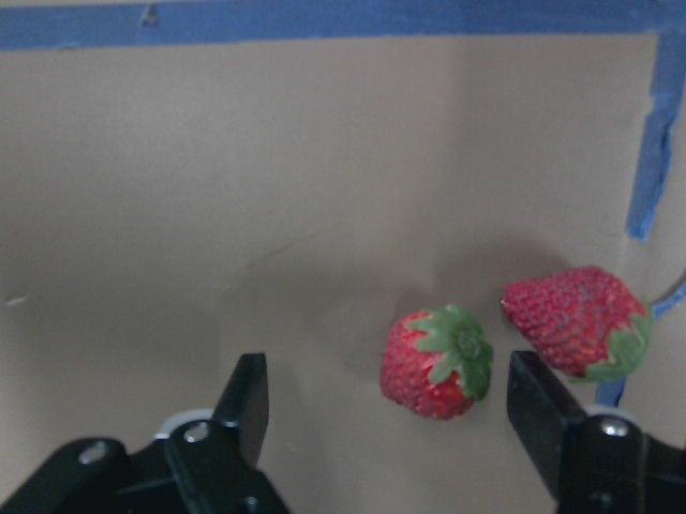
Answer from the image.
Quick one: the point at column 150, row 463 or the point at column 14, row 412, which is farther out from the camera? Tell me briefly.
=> Farther: the point at column 14, row 412
